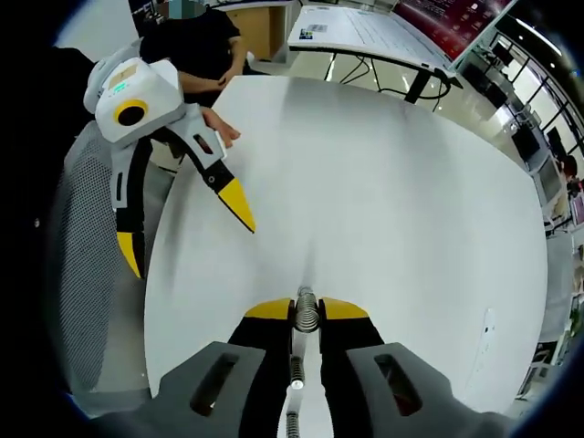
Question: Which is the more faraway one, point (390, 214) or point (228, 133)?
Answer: Point (390, 214) is further away.

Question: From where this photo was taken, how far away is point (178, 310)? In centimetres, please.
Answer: 19.2 cm from the camera.

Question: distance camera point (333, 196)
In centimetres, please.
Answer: It's about 25.4 cm away.

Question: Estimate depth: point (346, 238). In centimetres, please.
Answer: Roughly 23.6 cm.

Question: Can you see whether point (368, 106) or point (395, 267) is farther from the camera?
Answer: Point (368, 106) is further away.

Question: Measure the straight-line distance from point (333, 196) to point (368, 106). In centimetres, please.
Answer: Straight line: 22.3 cm.

